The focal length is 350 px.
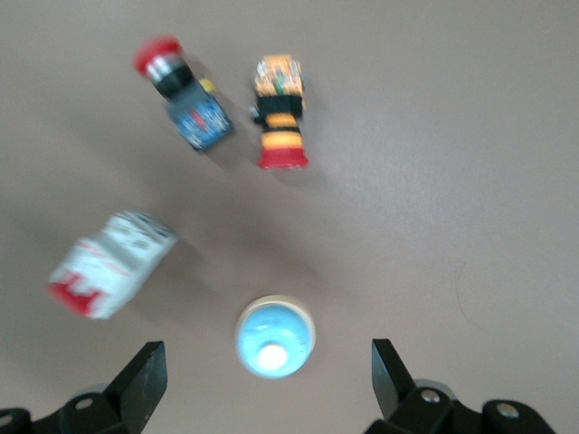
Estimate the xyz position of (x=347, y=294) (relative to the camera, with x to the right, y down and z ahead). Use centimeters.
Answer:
(4.8, 6.5, 29.8)

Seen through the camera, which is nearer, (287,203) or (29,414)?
(29,414)

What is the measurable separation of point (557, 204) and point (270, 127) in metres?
0.238

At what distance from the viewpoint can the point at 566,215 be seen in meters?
0.280

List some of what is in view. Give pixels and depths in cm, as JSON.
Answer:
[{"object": "bell", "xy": [276, 337], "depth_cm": 26.6}]

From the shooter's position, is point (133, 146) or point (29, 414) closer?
point (29, 414)

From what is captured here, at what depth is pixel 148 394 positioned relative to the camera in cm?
13.0

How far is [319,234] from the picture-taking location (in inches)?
11.44

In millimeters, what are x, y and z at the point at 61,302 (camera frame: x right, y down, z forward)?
(-205, 75, 309)

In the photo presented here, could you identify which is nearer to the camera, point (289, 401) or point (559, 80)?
point (559, 80)

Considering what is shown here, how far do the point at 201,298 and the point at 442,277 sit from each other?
20.6 cm

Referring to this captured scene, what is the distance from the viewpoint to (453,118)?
10.70 inches

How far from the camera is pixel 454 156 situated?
27.6 centimetres

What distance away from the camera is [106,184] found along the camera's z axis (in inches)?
11.40

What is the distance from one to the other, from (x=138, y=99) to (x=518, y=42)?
0.296 m

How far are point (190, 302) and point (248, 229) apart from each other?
0.084 m

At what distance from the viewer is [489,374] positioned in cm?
30.4

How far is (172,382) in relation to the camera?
0.317 metres
